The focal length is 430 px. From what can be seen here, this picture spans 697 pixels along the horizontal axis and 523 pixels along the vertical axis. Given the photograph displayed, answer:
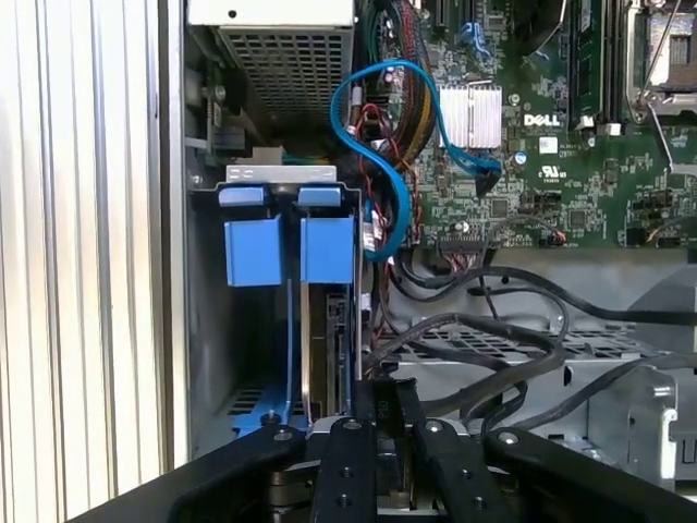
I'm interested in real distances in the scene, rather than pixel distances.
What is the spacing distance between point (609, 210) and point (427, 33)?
0.186 m

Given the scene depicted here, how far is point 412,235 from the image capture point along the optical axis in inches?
12.08

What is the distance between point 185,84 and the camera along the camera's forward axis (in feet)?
0.543

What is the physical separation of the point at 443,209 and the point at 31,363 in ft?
1.083

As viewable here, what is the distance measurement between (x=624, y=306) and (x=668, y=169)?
10.7cm

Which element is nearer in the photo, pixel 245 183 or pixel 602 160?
pixel 245 183

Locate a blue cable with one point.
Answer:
(402, 185)

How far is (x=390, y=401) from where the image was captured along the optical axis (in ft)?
0.455

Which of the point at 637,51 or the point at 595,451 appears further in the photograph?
the point at 637,51

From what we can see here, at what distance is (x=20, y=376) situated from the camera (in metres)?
0.324

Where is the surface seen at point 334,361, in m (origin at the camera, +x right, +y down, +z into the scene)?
(-0.005, 0.039, 0.181)

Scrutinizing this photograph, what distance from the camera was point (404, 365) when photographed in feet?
0.768

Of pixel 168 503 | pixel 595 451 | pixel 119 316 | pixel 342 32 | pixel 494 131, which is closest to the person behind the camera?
pixel 168 503

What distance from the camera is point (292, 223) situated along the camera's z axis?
18.7cm

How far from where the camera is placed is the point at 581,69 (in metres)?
0.299

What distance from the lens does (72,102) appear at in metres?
0.319

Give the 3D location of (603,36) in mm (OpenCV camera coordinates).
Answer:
(175, -157, 290)

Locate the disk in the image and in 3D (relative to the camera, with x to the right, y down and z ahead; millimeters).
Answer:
[326,247], at (-9, -8, 173)

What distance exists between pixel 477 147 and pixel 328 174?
0.567ft
